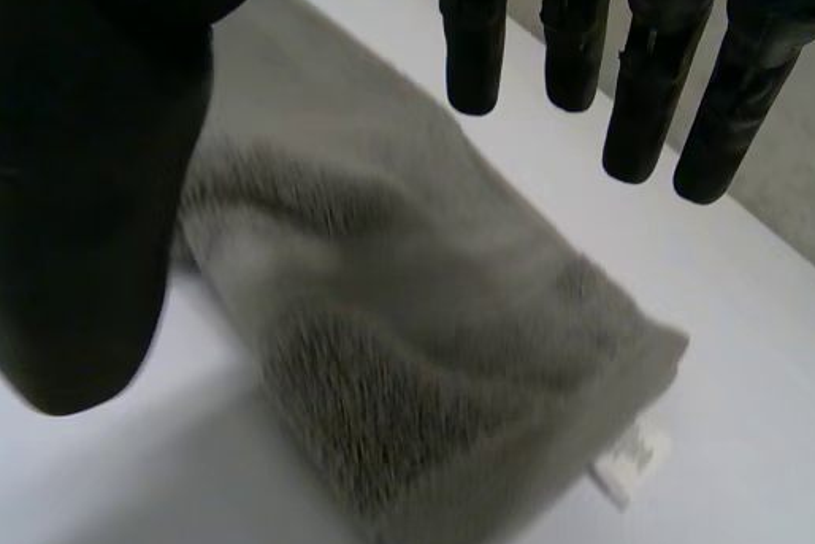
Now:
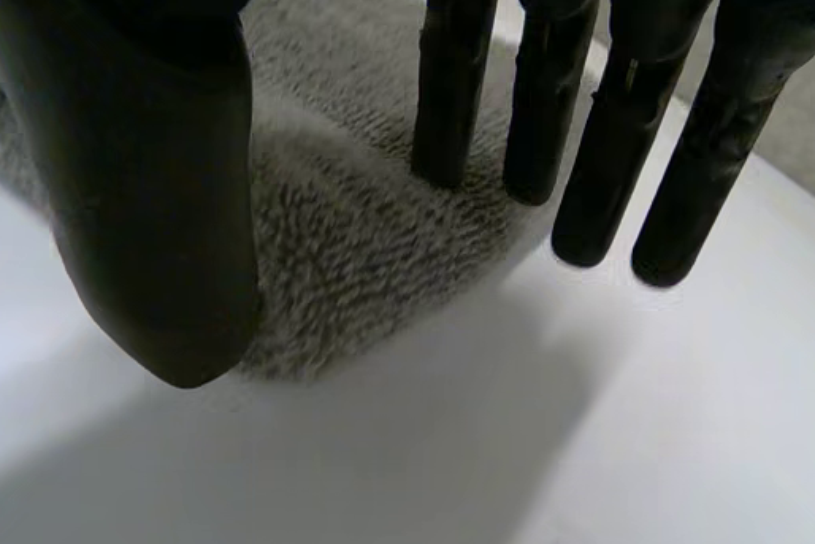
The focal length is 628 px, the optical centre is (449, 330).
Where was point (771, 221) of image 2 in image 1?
[717, 254]
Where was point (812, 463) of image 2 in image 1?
[713, 492]
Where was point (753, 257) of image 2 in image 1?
[690, 292]
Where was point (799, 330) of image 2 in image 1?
[723, 364]
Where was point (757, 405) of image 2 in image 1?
[667, 436]
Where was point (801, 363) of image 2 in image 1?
[718, 397]
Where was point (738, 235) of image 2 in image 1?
[678, 269]
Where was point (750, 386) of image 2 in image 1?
[663, 418]
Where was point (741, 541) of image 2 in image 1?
out of view
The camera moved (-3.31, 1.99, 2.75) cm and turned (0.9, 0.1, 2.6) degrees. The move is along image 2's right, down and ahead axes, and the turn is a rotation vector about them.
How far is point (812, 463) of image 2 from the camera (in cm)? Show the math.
In image 1: (713, 492)
Lens distortion: small
Corrected for the turn = (713, 492) rotated by (-0.9, -0.1, -2.6) degrees = (720, 490)
Parallax in x = 720 - 812 = -92 px
Pixels from centre = 720 - 449 = 271 px
Depth = (focal length * move right - pixels from centre * move ahead) / parallax = (628 * (-3.31) - 271 * 2.75) / (-92) = (-2078.68 - 745.25) / (-92) = -2823.93 / (-92) = 30.7 cm
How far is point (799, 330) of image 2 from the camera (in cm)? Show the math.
In image 1: (723, 364)
Lens distortion: small
Corrected for the turn = (723, 364) rotated by (-0.9, -0.1, -2.6) degrees = (723, 361)
Parallax in x = 723 - 799 = -76 px
Pixels from centre = 723 - 449 = 274 px
Depth = (focal length * move right - pixels from centre * move ahead) / parallax = (628 * (-3.31) - 274 * 2.75) / (-76) = (-2078.68 - 753.5) / (-76) = -2832.18 / (-76) = 37.3 cm
